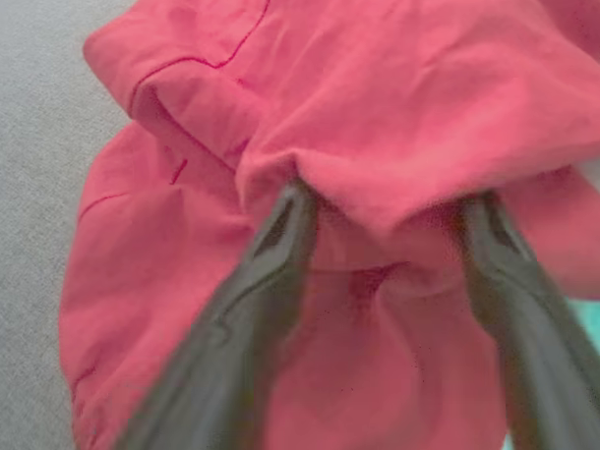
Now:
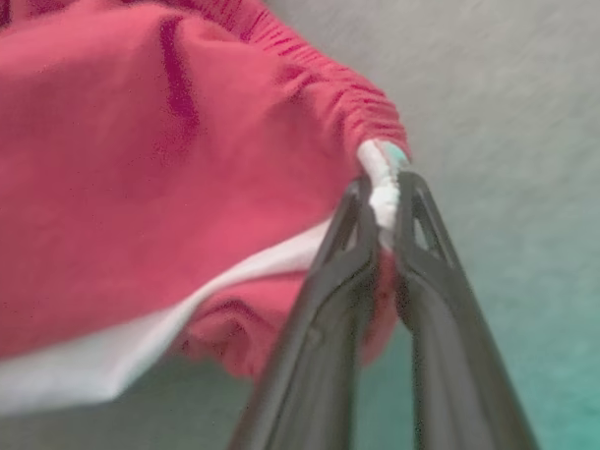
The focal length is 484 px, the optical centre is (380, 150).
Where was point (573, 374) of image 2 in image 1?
out of view
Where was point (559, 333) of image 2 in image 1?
out of view
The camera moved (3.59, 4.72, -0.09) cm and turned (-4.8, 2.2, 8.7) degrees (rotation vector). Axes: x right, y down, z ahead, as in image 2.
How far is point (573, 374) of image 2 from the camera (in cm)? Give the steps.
In image 1: out of view, so can't triangulate
Estimated depth ≈ 10.6 cm
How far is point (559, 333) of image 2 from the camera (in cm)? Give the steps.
In image 1: out of view, so can't triangulate
Estimated depth ≈ 11.1 cm
